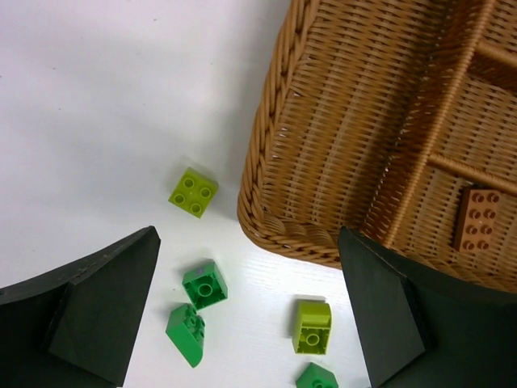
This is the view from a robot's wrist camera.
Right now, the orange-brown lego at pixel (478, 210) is 260 mm from the gripper tips.
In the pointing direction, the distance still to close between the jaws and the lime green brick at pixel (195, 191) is 94 mm.
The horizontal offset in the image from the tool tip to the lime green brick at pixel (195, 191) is 49 mm left.
